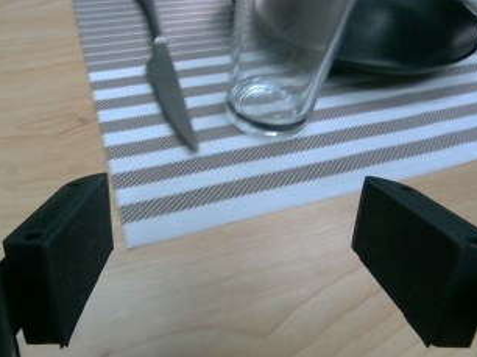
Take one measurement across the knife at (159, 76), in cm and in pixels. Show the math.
True size ~ 2.0 cm
Endpoints: (147, 80), (174, 72)
Size in the image = sqrt((174 - 147)**2 + (80 - 72)**2) = 28 px
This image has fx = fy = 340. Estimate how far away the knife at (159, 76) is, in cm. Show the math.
Distance = focal length * true size / size in the image = 340 * 2.0 / 28 = 24.3 cm
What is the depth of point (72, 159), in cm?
19.8
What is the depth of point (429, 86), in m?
0.266
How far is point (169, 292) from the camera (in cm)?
15.3
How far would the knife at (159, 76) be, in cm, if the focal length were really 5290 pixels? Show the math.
Distance = focal length * true size / size in the image = 5290 * 2.0 / 28 = 377.9 cm
